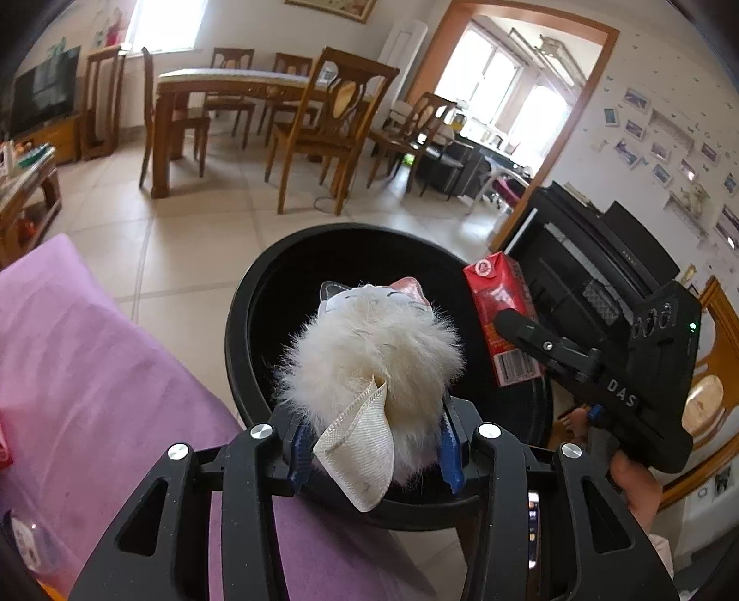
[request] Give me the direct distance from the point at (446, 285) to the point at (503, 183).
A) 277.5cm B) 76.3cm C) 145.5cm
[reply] A)
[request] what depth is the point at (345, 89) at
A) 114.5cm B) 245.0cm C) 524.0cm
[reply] A)
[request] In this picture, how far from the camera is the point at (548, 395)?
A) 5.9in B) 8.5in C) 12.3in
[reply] B)
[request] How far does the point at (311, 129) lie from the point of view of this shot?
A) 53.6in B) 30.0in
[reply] A)
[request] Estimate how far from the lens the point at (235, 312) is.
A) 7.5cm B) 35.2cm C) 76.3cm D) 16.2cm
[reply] D)
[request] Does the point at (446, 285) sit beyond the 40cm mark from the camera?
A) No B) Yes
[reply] A)
